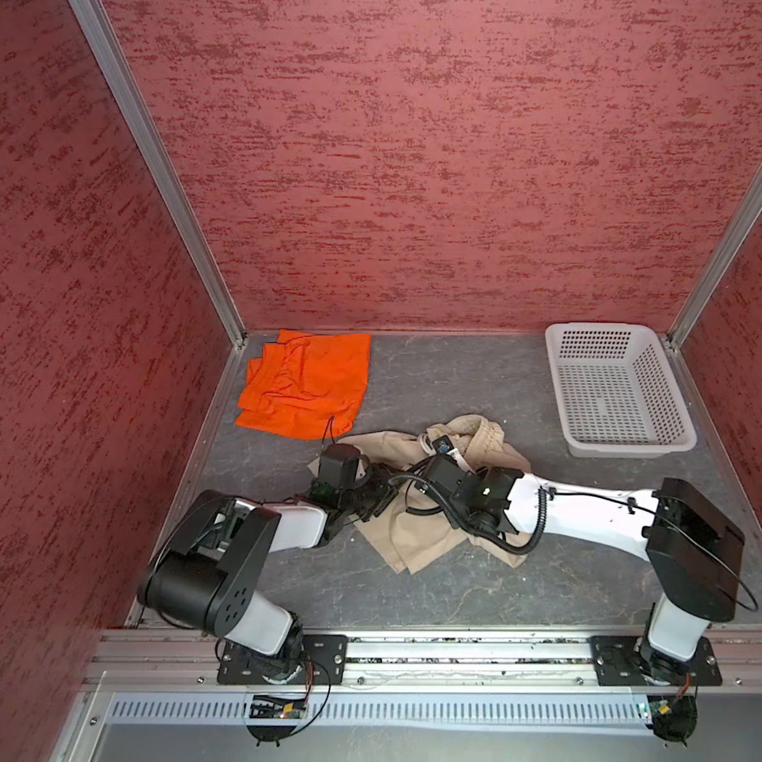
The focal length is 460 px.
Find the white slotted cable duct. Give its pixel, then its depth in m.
(217, 709), 0.714 m
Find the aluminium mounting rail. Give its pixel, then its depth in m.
(380, 661), 0.765 m
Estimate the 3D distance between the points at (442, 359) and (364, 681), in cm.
71.1
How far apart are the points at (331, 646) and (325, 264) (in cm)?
80.1
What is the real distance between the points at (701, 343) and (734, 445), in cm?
27.7
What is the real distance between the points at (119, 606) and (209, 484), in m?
0.250
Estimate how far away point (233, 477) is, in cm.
96.6
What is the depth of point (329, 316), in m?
1.234
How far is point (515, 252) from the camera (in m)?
1.071
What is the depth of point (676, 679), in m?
0.649
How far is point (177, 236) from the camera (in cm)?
100.4
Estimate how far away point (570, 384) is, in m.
1.127
